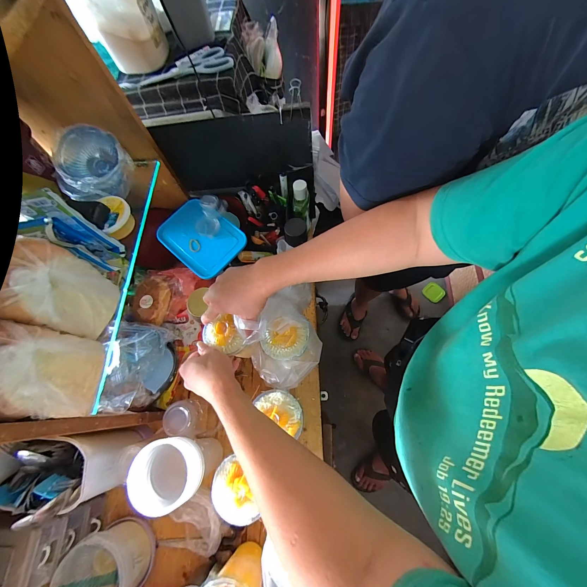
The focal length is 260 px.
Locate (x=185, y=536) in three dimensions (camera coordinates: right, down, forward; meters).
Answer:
(-0.207, 0.466, 0.509)

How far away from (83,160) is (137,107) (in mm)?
222

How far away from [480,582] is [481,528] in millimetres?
30

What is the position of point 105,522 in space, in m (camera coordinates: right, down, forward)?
(-0.370, 0.450, 0.521)

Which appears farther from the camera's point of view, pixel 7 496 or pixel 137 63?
pixel 137 63

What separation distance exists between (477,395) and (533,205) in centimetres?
18.9

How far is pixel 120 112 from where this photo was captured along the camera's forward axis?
448 millimetres

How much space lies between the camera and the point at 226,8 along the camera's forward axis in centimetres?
67.8

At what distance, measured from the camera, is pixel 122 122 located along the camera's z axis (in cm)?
46.1

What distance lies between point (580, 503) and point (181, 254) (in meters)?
0.642

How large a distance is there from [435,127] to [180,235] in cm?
53.2

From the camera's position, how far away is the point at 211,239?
0.597 metres

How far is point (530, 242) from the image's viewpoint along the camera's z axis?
0.244m

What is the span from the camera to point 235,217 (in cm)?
66.6

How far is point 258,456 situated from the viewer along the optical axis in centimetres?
29.3

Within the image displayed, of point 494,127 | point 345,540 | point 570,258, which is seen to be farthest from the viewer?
point 494,127

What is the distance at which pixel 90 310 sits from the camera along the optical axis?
356 mm

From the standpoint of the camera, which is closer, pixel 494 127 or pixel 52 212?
pixel 494 127

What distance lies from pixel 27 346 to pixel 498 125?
53.5 cm

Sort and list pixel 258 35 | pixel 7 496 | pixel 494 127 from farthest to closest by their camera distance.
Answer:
1. pixel 258 35
2. pixel 7 496
3. pixel 494 127

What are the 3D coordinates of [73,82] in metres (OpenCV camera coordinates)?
(-0.336, -0.323, 0.405)

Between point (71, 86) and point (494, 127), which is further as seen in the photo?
point (71, 86)

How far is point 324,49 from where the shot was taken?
148.1cm
